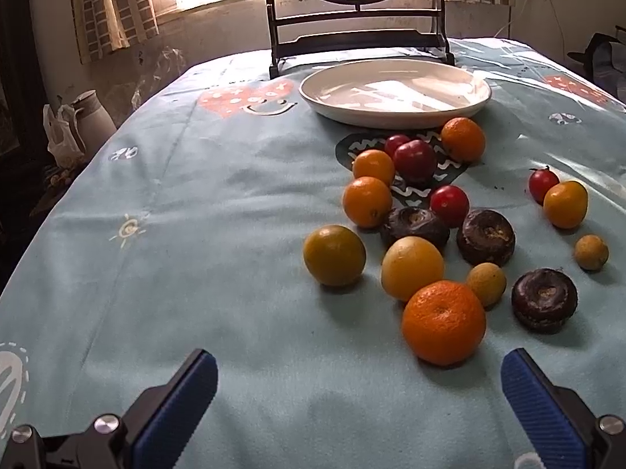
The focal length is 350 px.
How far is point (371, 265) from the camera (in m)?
0.239
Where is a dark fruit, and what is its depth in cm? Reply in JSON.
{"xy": [543, 297], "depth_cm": 18.8}
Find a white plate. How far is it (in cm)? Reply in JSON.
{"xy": [375, 93], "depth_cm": 46.8}
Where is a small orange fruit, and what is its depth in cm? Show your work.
Location: (444, 322)
Opposite edges: (409, 346), (479, 300)
Size in the image = √((479 - 409)² + (346 - 300)²) = 84 px
Real size ≈ 4.3 cm
Distance = focal length × real size / size in the image = 350 × 4.3 / 84 = 17.9 cm
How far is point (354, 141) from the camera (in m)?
0.373
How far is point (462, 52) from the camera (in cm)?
69.9
